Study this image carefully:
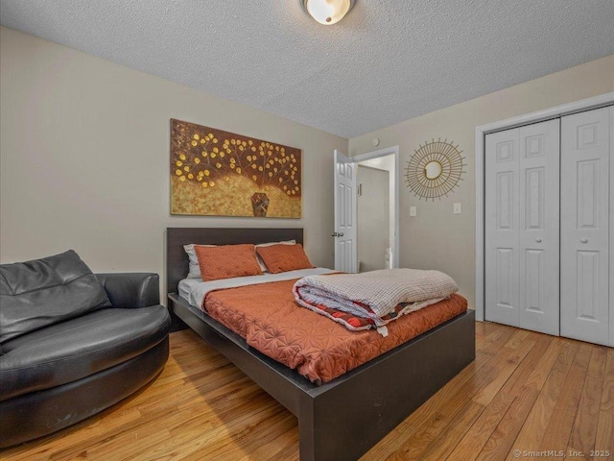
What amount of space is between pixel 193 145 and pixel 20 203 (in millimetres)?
1360

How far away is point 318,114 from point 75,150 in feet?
7.87

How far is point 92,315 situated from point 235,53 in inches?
83.2

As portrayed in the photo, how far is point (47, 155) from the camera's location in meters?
2.13

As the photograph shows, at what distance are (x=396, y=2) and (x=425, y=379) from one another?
7.21 feet

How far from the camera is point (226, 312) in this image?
1764 millimetres

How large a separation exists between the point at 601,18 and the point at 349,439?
9.59 feet

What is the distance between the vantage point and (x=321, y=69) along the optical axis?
2.44 m

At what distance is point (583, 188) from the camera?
238 centimetres

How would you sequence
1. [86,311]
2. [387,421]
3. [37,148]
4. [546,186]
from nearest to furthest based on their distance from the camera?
[387,421]
[86,311]
[37,148]
[546,186]

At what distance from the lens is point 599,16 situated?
6.02 feet

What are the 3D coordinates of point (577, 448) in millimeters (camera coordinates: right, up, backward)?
(1164, -937, -1219)

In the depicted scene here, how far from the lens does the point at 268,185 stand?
333 cm

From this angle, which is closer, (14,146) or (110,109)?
(14,146)

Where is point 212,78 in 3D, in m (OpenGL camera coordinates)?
(-0.87, 1.40, -2.60)

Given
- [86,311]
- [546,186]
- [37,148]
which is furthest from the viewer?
[546,186]

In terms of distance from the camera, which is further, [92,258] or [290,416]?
[92,258]

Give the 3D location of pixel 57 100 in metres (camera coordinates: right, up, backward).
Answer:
(-1.91, 1.00, -2.16)

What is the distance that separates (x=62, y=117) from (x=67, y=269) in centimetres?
121

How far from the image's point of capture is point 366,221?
5.16 m

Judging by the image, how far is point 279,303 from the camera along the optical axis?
5.65 feet

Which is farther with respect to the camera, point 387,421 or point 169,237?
point 169,237

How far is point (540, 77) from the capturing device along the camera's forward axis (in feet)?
8.39
